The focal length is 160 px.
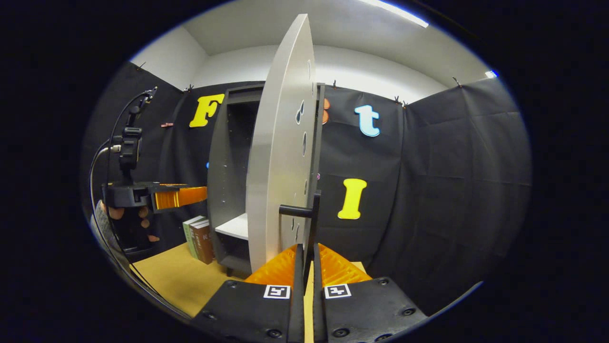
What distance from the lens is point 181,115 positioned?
86.1 cm

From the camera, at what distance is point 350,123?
3.105 ft

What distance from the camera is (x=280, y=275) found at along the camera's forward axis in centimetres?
7.6

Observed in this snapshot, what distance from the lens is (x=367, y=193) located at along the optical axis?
38.85 inches

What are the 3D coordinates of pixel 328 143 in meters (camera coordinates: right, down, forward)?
(0.149, -0.232, 0.947)

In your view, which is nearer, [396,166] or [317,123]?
[317,123]

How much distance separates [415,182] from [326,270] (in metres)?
1.05

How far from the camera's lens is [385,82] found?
3.269 ft

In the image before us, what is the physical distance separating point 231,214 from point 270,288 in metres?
0.62

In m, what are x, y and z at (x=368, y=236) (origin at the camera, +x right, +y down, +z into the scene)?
(0.481, 0.529, 1.018)

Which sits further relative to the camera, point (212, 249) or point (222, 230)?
point (212, 249)

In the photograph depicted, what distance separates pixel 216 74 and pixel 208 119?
0.56 metres

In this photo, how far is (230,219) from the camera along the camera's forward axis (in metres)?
0.58

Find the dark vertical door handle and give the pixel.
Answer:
[311, 223]

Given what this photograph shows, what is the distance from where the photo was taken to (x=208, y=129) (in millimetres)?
914

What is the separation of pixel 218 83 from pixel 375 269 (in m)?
2.30

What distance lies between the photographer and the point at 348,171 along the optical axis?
0.97 metres

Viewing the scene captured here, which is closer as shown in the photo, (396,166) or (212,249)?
(212,249)
